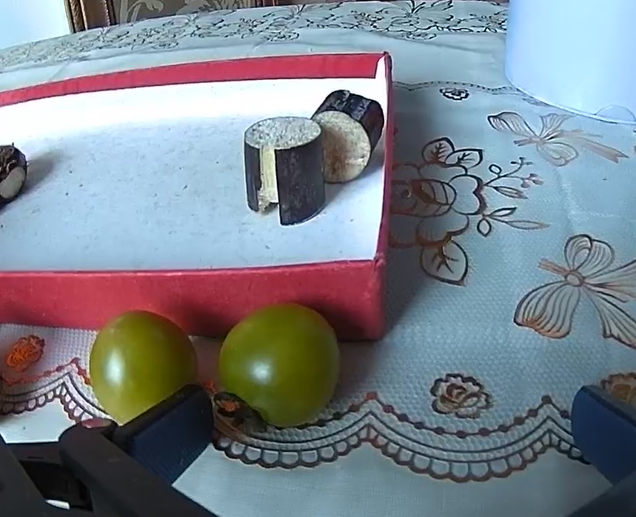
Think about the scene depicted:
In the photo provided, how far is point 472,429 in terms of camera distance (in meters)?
0.145

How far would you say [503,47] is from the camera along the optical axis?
409mm

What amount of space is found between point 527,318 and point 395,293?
4.7 cm

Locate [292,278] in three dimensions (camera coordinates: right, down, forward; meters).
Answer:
(-0.007, 0.006, 0.159)

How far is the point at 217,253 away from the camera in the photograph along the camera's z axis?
8.60 inches

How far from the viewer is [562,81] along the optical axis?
303 mm

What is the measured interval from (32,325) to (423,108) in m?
0.238

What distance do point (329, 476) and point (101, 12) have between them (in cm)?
94.1

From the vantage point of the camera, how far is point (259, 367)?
140 millimetres

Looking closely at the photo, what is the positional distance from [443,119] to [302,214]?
0.120 meters

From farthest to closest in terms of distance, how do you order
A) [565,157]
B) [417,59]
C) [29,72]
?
[29,72]
[417,59]
[565,157]

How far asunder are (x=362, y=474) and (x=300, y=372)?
0.107 feet

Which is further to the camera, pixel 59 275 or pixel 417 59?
pixel 417 59

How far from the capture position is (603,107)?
0.294m

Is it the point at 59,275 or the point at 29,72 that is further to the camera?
the point at 29,72

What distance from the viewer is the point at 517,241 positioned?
208mm

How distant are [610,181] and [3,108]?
38.7 centimetres

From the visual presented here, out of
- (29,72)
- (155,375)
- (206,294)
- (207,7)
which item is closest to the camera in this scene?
(155,375)

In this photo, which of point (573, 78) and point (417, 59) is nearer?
point (573, 78)

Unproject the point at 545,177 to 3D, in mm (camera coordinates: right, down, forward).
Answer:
(106, -38, 241)

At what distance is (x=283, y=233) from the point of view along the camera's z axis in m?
0.224

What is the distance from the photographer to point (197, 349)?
0.179 metres

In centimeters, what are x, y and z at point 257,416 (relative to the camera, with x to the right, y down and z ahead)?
(-1.7, 4.3, 14.5)
